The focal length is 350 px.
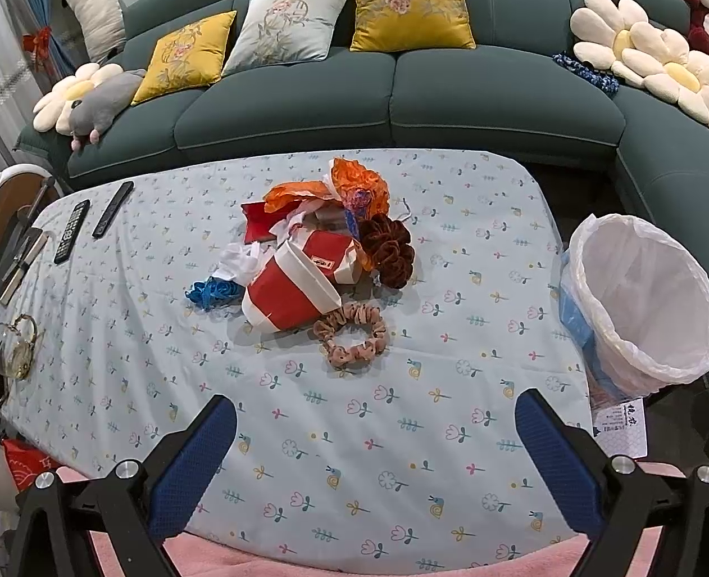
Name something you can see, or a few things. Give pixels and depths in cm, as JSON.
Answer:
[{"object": "white liner", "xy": [648, 300], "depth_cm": 41.1}, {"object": "small blue scrap", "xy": [210, 292], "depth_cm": 40.1}, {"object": "flowered tablecloth", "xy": [350, 423], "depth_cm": 31.6}, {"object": "pink scrunchie", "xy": [353, 334], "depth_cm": 37.0}, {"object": "brown scrunchie", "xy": [387, 250], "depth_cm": 36.4}]

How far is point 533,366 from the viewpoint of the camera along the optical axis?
31.8 centimetres

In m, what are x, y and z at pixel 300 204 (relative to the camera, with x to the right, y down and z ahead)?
(-0.072, -0.111, 0.449)

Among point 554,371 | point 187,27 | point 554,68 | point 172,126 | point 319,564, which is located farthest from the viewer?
point 187,27

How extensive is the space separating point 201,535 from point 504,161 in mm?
666

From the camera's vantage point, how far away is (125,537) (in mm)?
45

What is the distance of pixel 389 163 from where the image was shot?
21.11 inches

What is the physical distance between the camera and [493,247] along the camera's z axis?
41.2 centimetres

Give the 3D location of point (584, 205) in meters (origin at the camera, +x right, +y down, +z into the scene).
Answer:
(0.817, -0.302, 1.012)

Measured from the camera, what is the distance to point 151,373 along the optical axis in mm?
371

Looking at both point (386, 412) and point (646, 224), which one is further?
point (646, 224)

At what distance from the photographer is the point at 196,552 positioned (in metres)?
0.24

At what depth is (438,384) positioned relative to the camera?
326mm

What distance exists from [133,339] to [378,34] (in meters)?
1.17

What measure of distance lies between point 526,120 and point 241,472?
978 mm

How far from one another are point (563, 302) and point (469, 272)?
0.395ft

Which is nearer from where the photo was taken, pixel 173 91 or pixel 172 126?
pixel 172 126

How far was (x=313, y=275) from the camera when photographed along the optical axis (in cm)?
34.7
